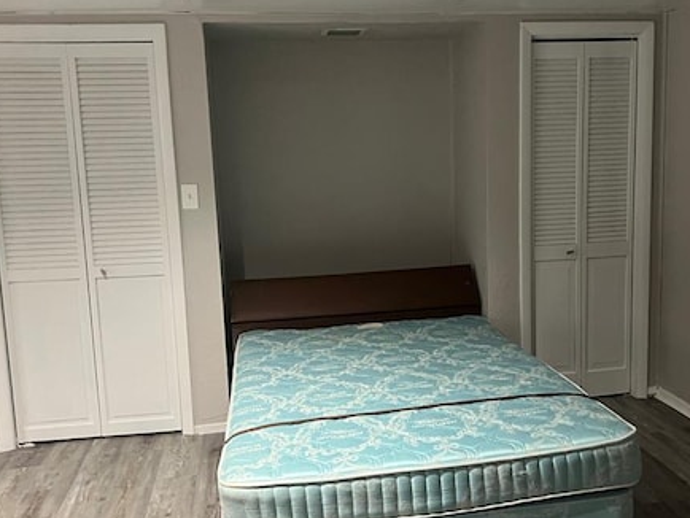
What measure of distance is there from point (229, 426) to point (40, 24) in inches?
80.8

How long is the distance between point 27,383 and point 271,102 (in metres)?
1.87

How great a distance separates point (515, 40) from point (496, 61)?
0.14 metres

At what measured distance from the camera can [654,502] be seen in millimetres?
2921

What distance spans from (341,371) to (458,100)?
1.82 metres

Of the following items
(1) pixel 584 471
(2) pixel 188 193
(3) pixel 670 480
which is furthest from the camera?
(2) pixel 188 193

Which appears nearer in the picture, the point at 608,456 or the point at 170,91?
the point at 608,456

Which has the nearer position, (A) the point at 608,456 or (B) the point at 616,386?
(A) the point at 608,456

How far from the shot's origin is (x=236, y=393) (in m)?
3.00

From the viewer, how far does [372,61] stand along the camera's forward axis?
4232 millimetres

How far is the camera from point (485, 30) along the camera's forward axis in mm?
3682

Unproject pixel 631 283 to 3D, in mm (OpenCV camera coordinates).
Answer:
(1509, 130, 3959)

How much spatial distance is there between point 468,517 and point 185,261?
2.03 metres

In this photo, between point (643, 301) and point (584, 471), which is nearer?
point (584, 471)

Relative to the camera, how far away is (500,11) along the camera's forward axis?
3610 mm

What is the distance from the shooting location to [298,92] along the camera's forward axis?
421cm

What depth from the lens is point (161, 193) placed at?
12.1 feet

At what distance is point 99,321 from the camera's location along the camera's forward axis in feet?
12.4

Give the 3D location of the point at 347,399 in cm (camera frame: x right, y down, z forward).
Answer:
(1, 51, 279)

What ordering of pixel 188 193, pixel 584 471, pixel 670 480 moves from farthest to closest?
pixel 188 193 > pixel 670 480 > pixel 584 471

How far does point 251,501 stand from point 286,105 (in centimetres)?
254

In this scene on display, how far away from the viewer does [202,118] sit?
144 inches

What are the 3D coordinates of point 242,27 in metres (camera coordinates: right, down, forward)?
(-0.49, -1.10, 3.69)
